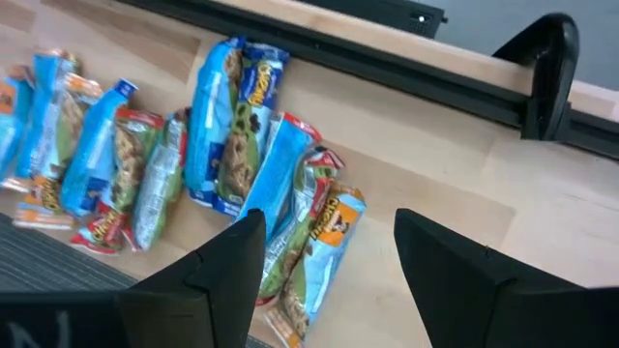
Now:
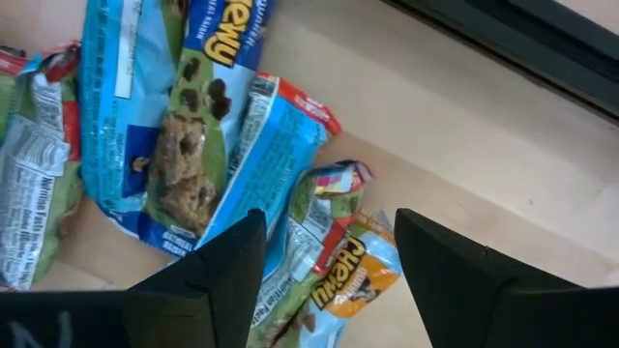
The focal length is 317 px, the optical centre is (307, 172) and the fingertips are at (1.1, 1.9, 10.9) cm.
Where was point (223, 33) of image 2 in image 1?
[257, 93]
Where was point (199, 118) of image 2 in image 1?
[245, 133]
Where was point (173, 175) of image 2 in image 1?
[231, 163]
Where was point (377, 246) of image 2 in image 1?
[346, 199]
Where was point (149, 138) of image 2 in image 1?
[220, 149]
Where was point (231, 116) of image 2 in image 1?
[261, 132]
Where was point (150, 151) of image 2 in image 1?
[220, 156]
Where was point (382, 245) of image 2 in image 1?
[349, 198]
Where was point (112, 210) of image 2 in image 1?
[199, 190]
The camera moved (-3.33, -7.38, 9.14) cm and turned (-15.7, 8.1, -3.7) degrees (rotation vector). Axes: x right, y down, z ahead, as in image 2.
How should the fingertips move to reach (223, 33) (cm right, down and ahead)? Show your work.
Match in image 1: (257, 93)
Lens distortion: small
Corrected for the turn = (257, 93) rotated by (15.7, -8.1, 3.7) degrees = (210, -19)
Parallax in y = -19 - 33 = -52 px
Pixels from centre = -19 - 172 = -191 px
Depth = (focal length * move down - pixels from centre * move ahead) / parallax = (317 * (-7.38) - (-191) * 9.14) / (-52) = (-2339.46 - (-1745.74)) / (-52) = -593.72 / (-52) = 11.4 cm
Right of the camera = (x - centre x) * depth / focal length = (223 - 307) * 11.4 / 317 = -3.0 cm
Down from the camera = (y - centre y) * depth / focal length = (33 - 172) * 11.4 / 317 = -5.0 cm
From the fingertips = (right, down, depth) - fingertips = (-3.0, -5.0, 11.4) - (1.1, 1.9, 10.9) = (-4.1, -6.9, 0.5) cm
Between the fingers? no
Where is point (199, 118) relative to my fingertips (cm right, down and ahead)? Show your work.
Match in image 1: (245, 133)
Lens distortion: small
Corrected for the turn = (245, 133) rotated by (15.7, -8.1, 3.7) degrees = (196, 29)
Parallax in y = 29 - 118 = -89 px
Pixels from centre = 29 - 172 = -143 px
Depth = (focal length * move down - pixels from centre * move ahead) / parallax = (317 * (-7.38) - (-143) * 9.14) / (-89) = (-2339.46 - (-1307.02)) / (-89) = -1032.44 / (-89) = 11.6 cm
Right of the camera = (x - centre x) * depth / focal length = (199 - 307) * 11.6 / 317 = -4.0 cm
Down from the camera = (y - centre y) * depth / focal length = (118 - 172) * 11.6 / 317 = -2.0 cm
From the fingertips = (right, down, depth) - fingertips = (-4.0, -2.0, 11.6) - (1.1, 1.9, 10.9) = (-5.1, -3.9, 0.7) cm
Between the fingers? no
